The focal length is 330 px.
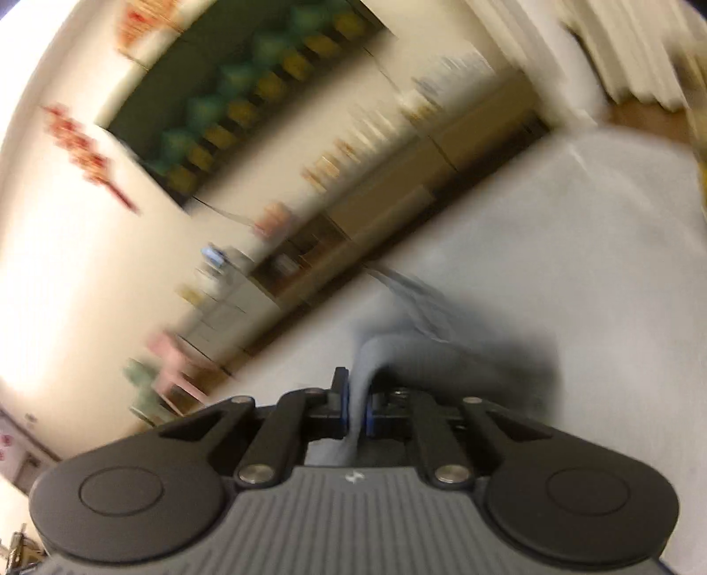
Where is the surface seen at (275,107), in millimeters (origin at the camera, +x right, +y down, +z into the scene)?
(-396, -970, 1394)

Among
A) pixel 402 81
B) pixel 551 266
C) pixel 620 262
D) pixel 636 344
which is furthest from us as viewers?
pixel 402 81

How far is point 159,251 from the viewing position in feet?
5.973

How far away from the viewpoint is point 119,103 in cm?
121.9

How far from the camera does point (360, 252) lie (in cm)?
157.7

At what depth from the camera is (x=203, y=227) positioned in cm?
177.9

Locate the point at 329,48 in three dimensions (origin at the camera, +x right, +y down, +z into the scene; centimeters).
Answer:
(-12.9, -123.6, 125.1)

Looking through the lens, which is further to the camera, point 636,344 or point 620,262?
point 620,262

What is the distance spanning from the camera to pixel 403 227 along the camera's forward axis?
5.113ft

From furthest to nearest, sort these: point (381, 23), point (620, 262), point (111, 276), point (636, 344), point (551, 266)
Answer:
point (111, 276) → point (381, 23) → point (551, 266) → point (620, 262) → point (636, 344)

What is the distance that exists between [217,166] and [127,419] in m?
2.636

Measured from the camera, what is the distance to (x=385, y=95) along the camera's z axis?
4.914ft

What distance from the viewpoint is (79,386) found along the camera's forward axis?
2.310 meters

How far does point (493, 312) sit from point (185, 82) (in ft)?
5.781

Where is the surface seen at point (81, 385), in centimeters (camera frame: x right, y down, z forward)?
(-263.5, 77.9, 231.2)

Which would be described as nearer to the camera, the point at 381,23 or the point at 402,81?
the point at 381,23

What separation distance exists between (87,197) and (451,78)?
228.2 centimetres

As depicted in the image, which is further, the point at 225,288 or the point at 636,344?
the point at 225,288

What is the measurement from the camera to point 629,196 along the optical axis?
0.913 feet

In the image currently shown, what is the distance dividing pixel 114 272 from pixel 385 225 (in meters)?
1.834

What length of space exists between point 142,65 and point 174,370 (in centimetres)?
195.4

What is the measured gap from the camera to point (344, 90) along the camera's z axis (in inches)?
57.44

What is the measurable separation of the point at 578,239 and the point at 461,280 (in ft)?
0.514
